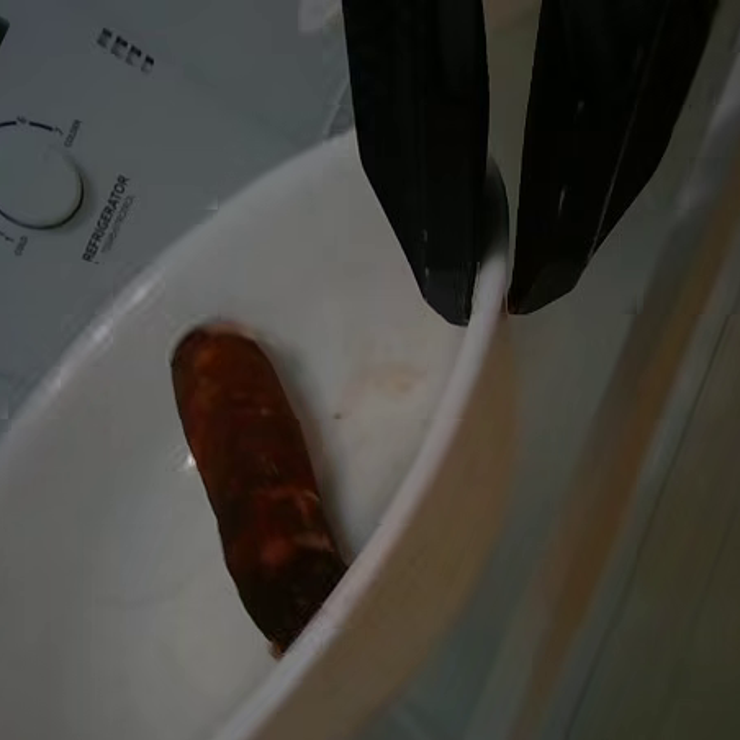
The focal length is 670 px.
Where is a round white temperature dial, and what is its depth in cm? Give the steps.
Position in the image: (31, 184)
Edge pixels: (15, 223), (48, 146)
Apparent size = √((48 − 15)² + (223 − 146)²) = 84 px
Real size ≈ 3.6 cm
Depth = focal length × real size ÷ apparent size = 670 × 3.6 ÷ 84 = 28.7 cm
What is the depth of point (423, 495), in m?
0.072
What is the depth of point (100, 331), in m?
0.187
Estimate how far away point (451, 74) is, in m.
0.062
